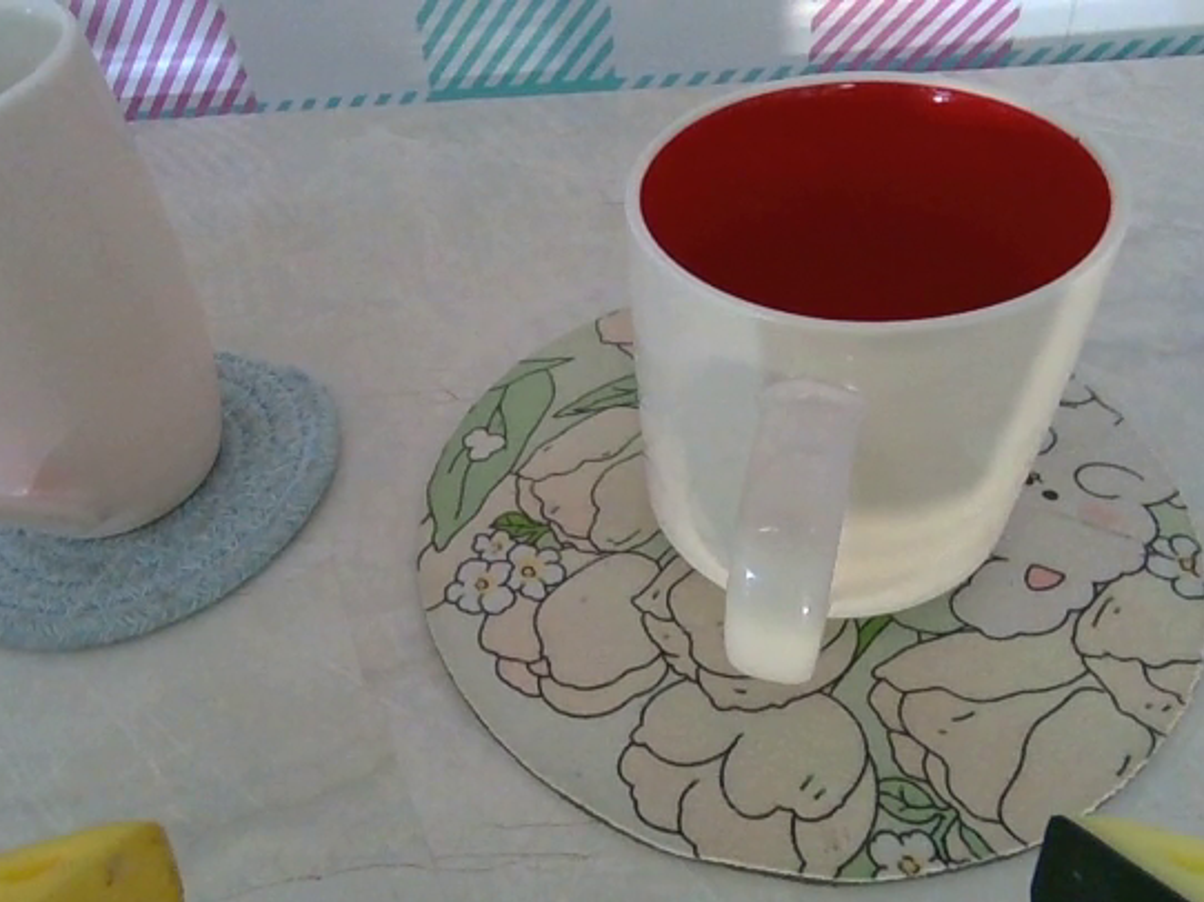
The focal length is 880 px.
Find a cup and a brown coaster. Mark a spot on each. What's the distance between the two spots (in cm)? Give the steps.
Cup: at (874, 256), depth ~ 19.6 cm
Brown coaster: at (971, 716), depth ~ 17.3 cm
Offset in the image plane ~ 10.0 cm
Depth offset = 19.6 - 17.3 = 2.3 cm
Straight-line distance = sqrt(offset in the image plane**2 + depth offset**2) = sqrt(10.0**2 + 2.3**2) = 10.3 cm
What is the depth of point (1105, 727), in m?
0.168
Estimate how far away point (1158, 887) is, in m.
0.073
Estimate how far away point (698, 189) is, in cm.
17.6
